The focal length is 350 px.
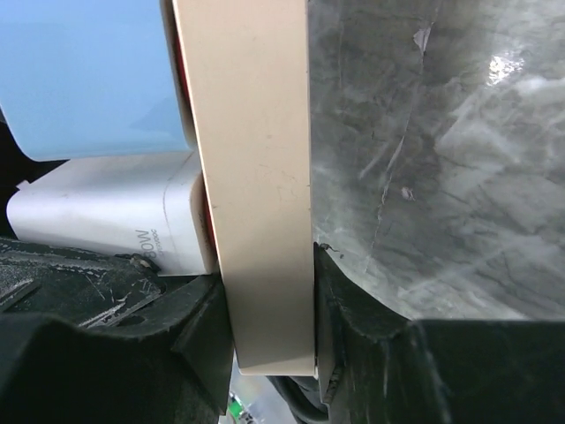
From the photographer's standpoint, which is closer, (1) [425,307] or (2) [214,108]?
(2) [214,108]

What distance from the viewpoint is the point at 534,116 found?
0.091 m

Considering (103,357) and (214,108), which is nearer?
(103,357)

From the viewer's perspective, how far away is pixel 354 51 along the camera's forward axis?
122mm

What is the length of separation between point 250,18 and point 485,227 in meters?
0.099

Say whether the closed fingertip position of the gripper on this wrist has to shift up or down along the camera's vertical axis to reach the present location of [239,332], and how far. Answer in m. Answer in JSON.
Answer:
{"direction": "down", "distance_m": 0.022}

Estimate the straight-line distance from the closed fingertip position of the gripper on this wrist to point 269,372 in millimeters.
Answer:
47

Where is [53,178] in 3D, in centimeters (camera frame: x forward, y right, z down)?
(11.0, -7.6, -1.0)

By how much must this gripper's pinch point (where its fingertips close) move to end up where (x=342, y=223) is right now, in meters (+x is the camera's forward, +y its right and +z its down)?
(0.027, 0.032, -0.012)

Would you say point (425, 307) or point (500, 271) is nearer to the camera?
point (500, 271)

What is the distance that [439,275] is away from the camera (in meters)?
0.143

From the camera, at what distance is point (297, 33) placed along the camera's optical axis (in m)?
0.072

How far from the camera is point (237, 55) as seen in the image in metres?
0.073

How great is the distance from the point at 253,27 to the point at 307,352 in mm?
102

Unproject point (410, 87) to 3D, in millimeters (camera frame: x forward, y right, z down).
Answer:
(113, 40, -40)

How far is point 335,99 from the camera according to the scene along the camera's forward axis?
14.0 cm

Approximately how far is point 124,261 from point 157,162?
0.104ft

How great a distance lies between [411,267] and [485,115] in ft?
0.246

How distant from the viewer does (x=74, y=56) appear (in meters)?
0.076

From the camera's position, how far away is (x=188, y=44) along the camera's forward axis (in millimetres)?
72

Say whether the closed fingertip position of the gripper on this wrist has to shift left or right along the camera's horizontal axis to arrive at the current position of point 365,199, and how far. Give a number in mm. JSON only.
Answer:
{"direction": "right", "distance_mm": 39}

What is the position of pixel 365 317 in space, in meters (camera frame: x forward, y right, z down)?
(0.075, 0.017, 0.023)

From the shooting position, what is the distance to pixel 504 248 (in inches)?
4.54

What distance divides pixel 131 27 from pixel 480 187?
108 mm

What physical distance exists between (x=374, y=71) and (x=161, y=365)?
0.110 meters

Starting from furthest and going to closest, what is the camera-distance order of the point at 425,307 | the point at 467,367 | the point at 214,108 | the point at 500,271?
1. the point at 425,307
2. the point at 500,271
3. the point at 214,108
4. the point at 467,367

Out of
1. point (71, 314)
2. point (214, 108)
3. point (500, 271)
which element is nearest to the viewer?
point (214, 108)
